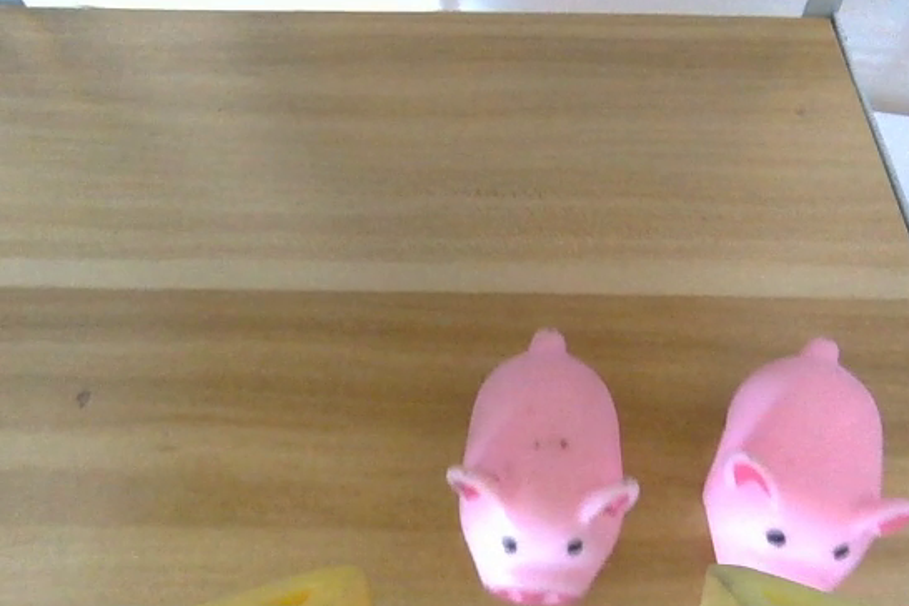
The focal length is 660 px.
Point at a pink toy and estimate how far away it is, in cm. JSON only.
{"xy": [794, 505], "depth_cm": 11.3}
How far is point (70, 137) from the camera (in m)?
0.19
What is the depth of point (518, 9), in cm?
43.4
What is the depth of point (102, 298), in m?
0.16
